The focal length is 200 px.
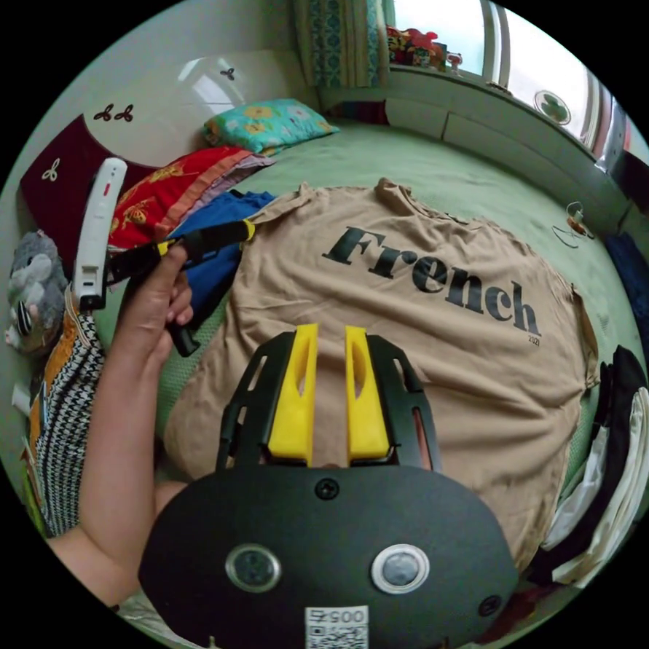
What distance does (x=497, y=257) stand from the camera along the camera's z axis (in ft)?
0.974

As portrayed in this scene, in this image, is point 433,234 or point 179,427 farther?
point 433,234

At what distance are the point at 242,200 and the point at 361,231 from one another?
316 mm

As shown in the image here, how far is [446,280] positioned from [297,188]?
0.444 metres

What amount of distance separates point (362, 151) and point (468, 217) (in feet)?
1.753

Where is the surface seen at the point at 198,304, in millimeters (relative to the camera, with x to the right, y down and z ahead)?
(-201, -33, 289)

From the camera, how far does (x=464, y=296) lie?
274 millimetres

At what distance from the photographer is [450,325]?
9.91 inches

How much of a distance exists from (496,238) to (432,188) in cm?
23.5

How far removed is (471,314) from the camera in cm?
25.9

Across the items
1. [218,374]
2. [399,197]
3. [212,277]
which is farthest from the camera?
[399,197]

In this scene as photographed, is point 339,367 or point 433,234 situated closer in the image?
point 339,367

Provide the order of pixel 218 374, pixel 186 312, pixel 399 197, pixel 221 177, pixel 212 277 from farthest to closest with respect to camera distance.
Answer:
1. pixel 221 177
2. pixel 399 197
3. pixel 212 277
4. pixel 218 374
5. pixel 186 312

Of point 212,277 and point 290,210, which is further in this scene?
point 290,210

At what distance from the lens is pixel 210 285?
0.984 feet

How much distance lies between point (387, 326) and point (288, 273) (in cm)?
17.1

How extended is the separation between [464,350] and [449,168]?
77.5 centimetres

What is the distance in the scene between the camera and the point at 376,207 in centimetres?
38.0

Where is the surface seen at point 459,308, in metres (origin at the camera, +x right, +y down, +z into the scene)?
(0.204, -0.026, 0.267)

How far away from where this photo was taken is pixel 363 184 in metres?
0.454

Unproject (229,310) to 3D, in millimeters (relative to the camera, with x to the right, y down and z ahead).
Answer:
(-143, -22, 285)

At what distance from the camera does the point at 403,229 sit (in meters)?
0.337

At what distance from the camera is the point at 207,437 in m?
0.219
